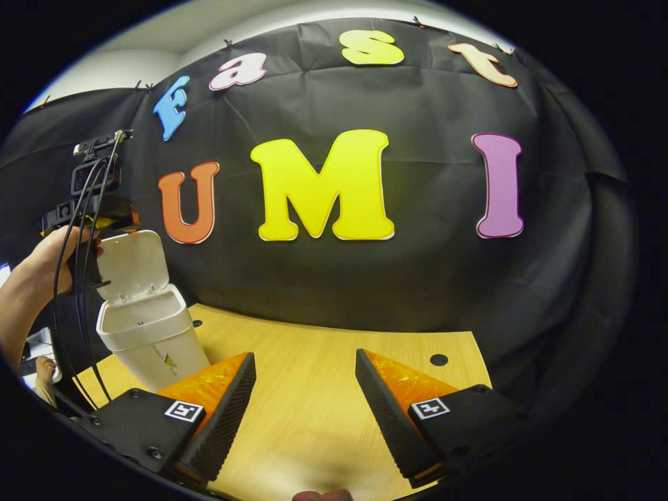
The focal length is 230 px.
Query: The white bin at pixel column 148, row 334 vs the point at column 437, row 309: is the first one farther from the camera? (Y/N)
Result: N
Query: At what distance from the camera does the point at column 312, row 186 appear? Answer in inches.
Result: 21.1
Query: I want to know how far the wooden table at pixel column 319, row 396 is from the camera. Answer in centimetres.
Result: 41.7
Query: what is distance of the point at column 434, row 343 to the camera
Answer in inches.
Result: 23.8
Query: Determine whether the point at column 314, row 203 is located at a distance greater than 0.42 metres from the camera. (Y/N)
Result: Y
